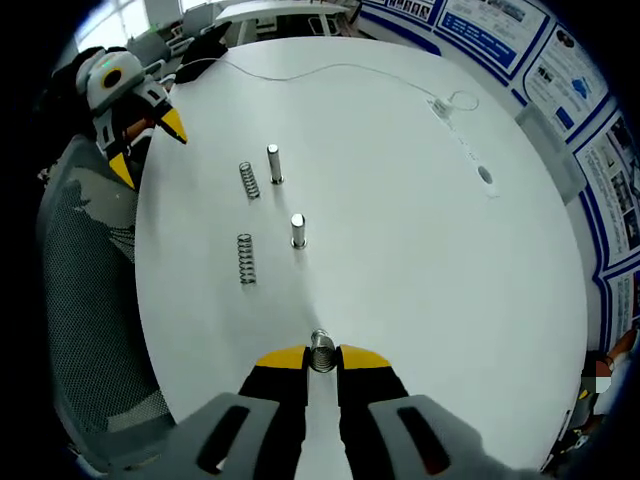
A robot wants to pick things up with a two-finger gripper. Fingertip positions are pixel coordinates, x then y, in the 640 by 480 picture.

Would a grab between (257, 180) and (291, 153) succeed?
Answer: Yes

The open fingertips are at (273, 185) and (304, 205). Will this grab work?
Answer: No

